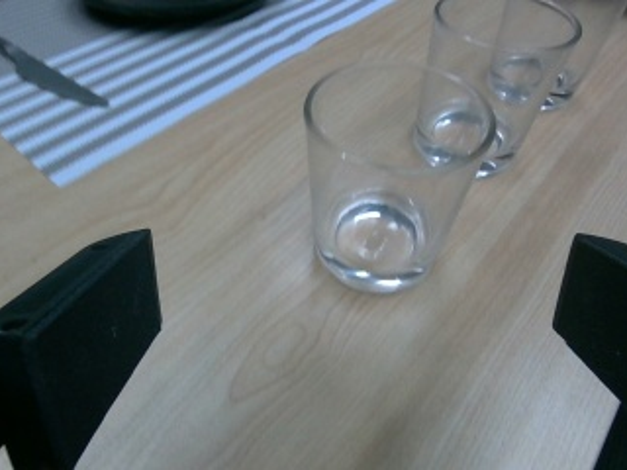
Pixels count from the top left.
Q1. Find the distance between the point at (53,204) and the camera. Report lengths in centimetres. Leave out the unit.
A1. 25.0

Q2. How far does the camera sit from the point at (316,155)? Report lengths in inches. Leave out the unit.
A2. 6.4

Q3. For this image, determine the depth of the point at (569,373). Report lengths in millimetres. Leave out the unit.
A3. 184

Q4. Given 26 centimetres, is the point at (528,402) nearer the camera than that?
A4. Yes

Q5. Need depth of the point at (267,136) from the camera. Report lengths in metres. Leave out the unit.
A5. 0.290

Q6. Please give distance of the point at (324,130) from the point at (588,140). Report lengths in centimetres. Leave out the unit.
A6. 20.8

